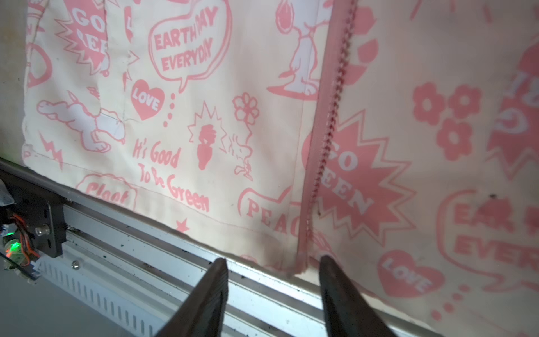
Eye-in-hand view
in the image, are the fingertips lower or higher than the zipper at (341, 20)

Lower.

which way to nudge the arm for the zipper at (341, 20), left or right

Right.

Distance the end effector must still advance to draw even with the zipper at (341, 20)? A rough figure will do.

~4 centimeters.

